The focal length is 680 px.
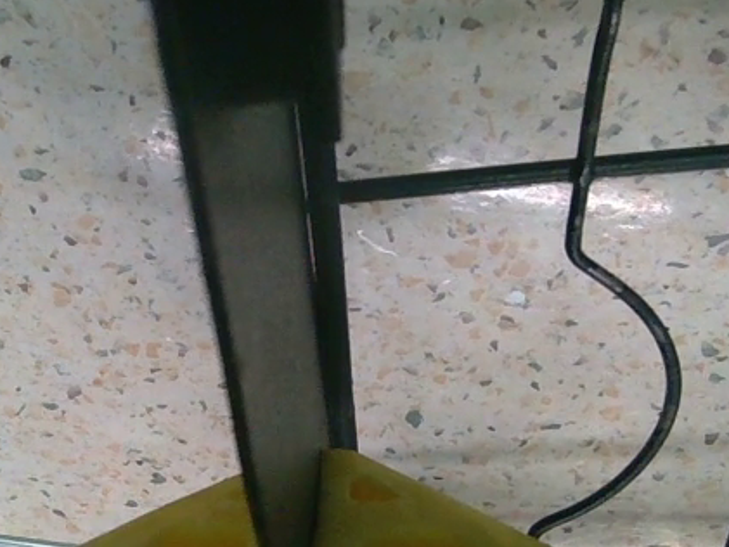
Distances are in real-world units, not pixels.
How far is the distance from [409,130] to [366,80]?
0.011m

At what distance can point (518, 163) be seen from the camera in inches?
4.41

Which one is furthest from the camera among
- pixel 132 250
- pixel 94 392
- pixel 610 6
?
pixel 94 392

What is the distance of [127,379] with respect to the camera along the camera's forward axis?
13.9 cm

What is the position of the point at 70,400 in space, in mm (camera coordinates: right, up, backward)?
(-64, -28, -143)

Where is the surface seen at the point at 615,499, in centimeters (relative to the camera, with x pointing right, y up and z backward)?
(5.7, -5.1, -16.0)

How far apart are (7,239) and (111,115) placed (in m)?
0.034

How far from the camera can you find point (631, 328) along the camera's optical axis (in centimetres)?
13.2

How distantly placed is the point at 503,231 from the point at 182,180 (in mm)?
56

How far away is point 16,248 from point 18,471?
6.6 cm

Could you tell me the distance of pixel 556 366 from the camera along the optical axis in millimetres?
137

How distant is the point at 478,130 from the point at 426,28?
19mm

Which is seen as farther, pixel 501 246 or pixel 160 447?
pixel 160 447

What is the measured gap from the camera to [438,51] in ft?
0.331

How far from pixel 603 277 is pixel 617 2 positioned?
0.048 m

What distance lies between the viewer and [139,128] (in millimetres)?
107

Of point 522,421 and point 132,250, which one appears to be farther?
point 522,421

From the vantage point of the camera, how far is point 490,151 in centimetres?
11.1

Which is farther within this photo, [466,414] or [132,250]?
[466,414]

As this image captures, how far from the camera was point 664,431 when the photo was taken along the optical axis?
14.8 centimetres

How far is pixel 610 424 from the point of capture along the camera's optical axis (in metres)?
0.146

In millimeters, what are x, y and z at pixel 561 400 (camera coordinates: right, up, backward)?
(40, -26, -143)

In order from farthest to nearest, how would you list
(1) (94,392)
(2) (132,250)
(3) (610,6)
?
1. (1) (94,392)
2. (2) (132,250)
3. (3) (610,6)
